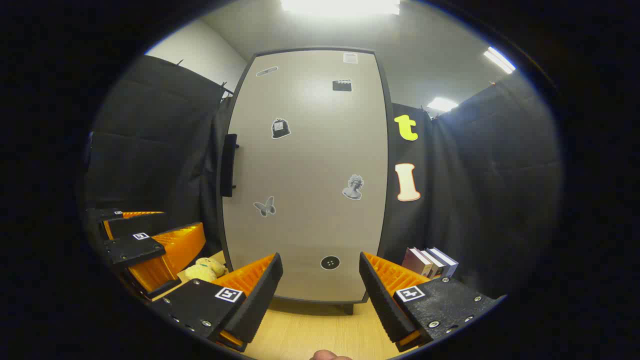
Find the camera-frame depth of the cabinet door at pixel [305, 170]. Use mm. 307 mm.
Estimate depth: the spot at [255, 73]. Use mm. 313 mm.
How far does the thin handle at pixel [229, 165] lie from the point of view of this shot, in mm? 281 mm.
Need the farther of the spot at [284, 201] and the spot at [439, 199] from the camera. The spot at [439, 199].
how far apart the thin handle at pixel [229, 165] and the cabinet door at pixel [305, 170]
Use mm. 155 mm.
